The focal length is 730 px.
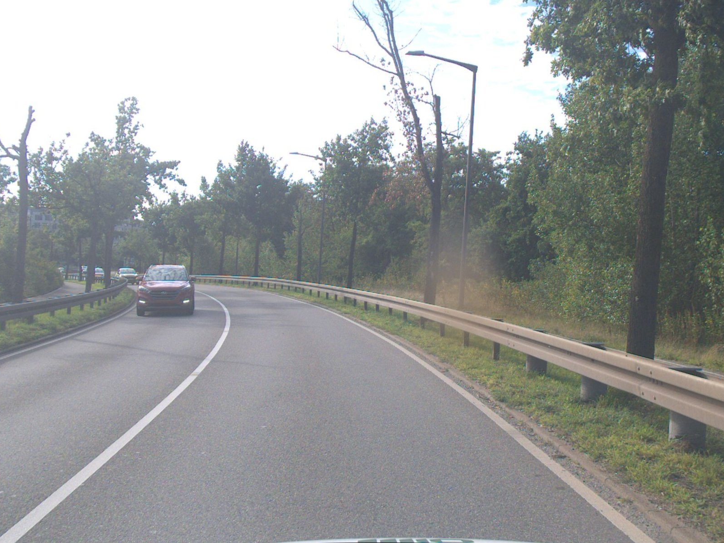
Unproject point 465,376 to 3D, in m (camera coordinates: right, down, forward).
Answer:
(1.47, 1.42, 10.38)

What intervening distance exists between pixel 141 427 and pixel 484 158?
170 ft

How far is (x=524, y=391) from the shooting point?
8596mm

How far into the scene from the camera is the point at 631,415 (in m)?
6.81

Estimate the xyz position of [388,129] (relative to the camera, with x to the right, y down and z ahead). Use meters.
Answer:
(1.16, -5.98, 32.23)

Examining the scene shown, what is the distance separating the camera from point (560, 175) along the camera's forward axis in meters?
19.7

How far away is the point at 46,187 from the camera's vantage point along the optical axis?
2799 centimetres

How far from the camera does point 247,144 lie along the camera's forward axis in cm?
5525

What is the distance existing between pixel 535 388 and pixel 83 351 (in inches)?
377

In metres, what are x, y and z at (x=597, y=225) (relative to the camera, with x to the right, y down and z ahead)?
(6.57, -1.22, 20.22)

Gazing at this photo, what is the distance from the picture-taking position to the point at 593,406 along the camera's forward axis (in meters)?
7.59

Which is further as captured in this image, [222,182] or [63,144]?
[222,182]

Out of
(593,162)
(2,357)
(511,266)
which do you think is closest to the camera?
(2,357)

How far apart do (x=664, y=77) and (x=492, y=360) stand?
505 centimetres

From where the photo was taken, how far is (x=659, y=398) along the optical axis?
226 inches

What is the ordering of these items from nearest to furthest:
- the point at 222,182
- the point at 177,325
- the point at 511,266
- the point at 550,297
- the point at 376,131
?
the point at 177,325
the point at 550,297
the point at 376,131
the point at 511,266
the point at 222,182

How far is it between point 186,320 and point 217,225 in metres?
42.8

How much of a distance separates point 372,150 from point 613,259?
1468 cm

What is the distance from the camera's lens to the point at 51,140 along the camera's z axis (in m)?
26.4

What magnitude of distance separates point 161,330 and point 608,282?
39.1 ft

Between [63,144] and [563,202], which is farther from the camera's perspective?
[63,144]

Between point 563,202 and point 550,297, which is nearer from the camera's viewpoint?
point 563,202

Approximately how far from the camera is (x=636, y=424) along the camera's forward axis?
6.64 m
